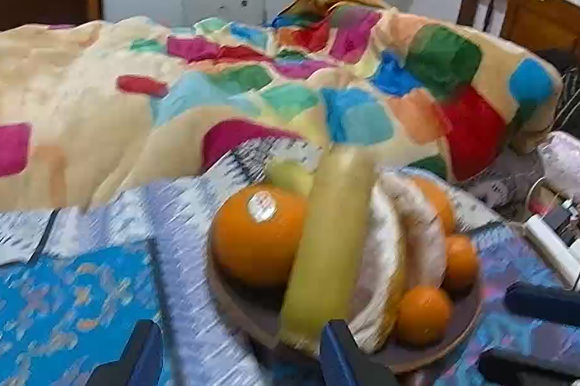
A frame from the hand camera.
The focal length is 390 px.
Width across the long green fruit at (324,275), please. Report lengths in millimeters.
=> 32
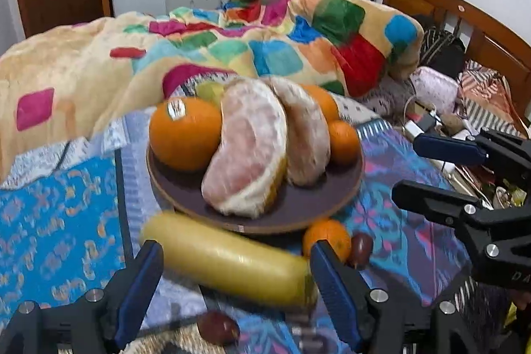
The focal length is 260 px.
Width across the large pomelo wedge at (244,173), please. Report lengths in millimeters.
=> 46
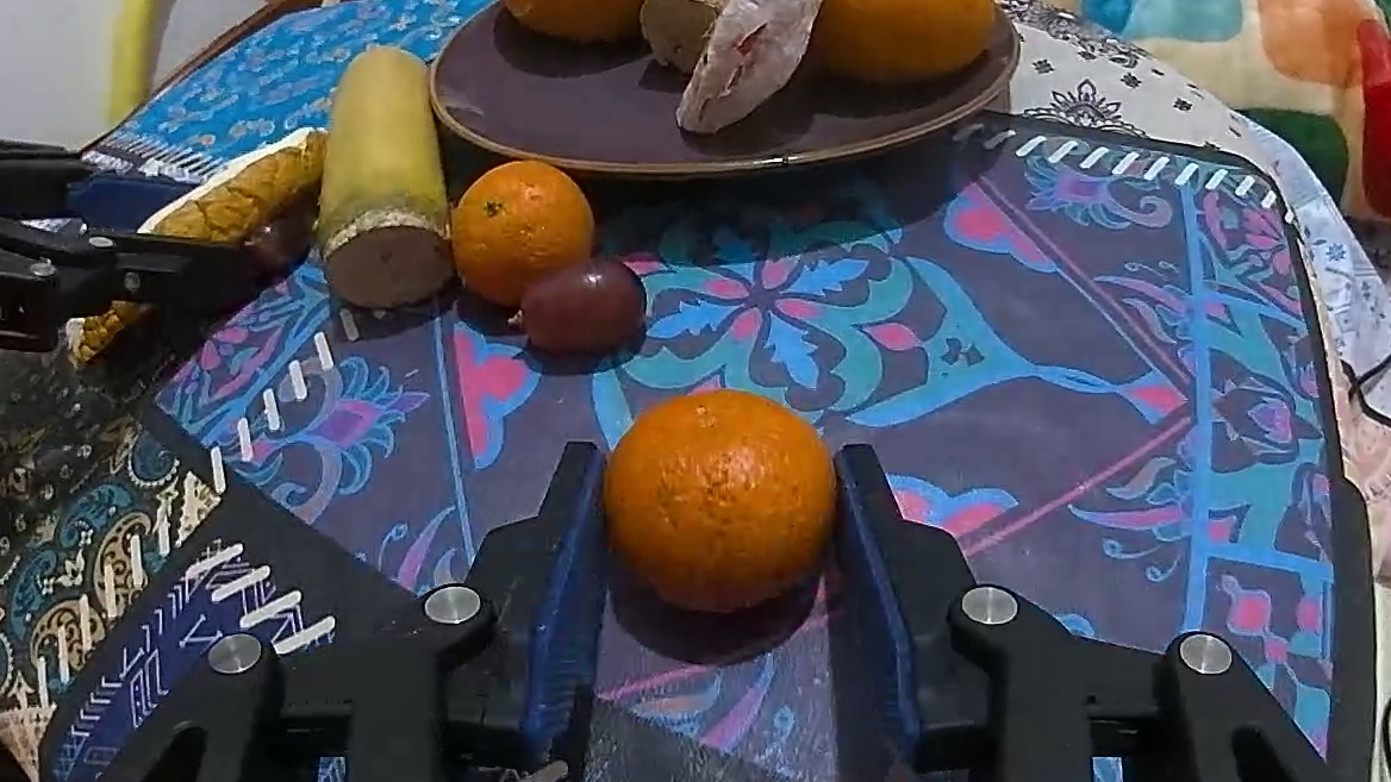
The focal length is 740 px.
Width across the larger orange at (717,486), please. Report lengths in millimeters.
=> 34
